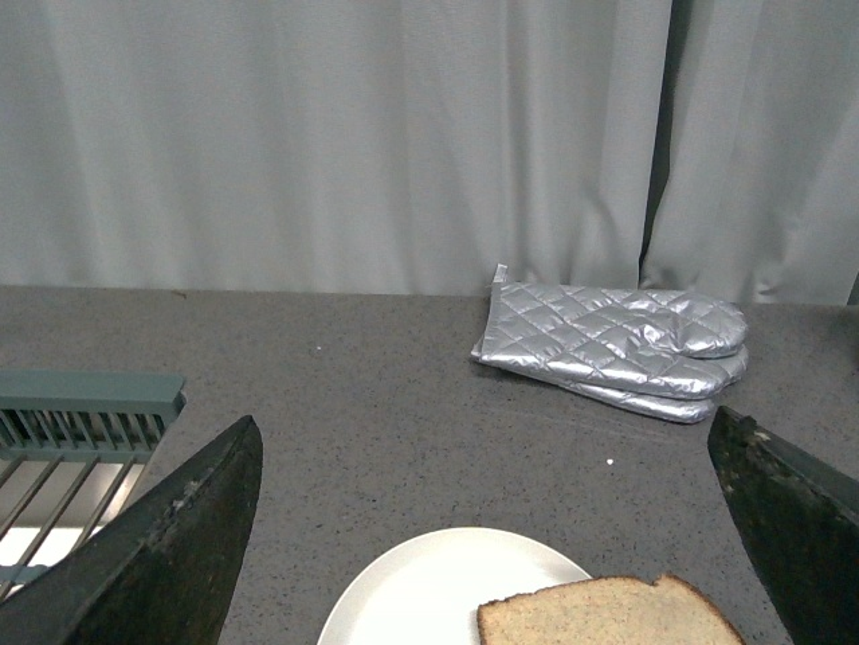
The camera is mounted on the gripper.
With respect to the gripper tips, the lateral displacement of the plate at (419, 597) is 1.6 cm to the left.
With respect to the fingers, the bread at (604, 610) is located on the right.
The axial distance from the jaws to the plate at (419, 597) is 13.0 cm.
For the fingertips to be even with the bread at (604, 610), the arm must advance 10.5 cm.
